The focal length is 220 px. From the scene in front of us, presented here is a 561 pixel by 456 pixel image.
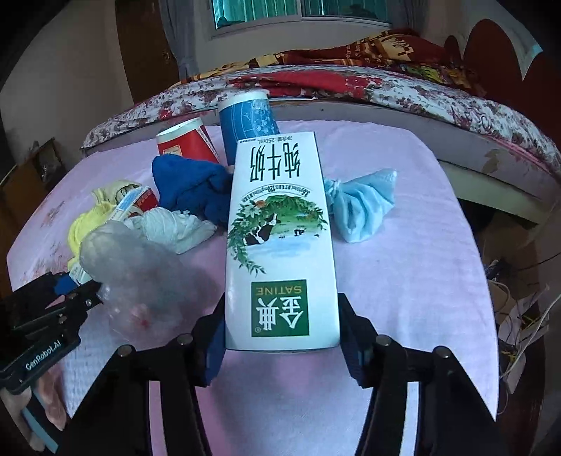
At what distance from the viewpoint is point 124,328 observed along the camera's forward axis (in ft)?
0.317

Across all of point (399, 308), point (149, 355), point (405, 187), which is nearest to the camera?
point (149, 355)

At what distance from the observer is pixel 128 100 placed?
168.7cm

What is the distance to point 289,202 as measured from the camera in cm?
11.0

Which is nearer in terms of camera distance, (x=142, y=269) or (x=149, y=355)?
(x=149, y=355)

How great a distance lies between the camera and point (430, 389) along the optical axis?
0.155 feet

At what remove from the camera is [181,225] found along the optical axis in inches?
6.28

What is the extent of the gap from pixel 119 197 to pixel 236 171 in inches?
7.02

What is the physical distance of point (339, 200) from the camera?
0.160 meters

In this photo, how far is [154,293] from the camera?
107mm

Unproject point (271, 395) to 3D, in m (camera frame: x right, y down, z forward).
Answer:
(-0.006, 0.086, 0.098)

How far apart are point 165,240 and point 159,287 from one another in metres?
0.055

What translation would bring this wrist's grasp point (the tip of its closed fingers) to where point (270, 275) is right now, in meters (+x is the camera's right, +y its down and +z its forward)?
(-0.006, -0.021, -0.032)

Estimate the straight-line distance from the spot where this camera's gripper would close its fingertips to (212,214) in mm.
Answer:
92

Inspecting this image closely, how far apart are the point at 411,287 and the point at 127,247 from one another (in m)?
0.182

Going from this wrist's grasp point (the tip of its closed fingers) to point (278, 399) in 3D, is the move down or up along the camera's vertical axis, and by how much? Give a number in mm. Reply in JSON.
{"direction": "down", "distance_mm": 50}

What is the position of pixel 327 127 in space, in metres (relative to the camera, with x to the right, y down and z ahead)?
(0.077, -0.195, 0.326)

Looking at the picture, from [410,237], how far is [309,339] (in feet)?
0.418

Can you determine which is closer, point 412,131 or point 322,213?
point 322,213

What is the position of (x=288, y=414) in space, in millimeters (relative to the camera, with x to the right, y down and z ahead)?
(4, 93, 90)

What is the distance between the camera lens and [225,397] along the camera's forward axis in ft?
0.325

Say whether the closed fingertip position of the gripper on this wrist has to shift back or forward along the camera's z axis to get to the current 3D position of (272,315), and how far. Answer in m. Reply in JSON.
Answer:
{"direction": "back", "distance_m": 0.039}

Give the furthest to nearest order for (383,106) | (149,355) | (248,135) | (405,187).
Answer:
(383,106) → (405,187) → (248,135) → (149,355)

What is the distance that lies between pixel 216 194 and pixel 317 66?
827 mm

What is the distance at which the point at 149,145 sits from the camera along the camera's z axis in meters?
0.418

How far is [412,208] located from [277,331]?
0.566 ft

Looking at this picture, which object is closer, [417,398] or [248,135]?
[417,398]
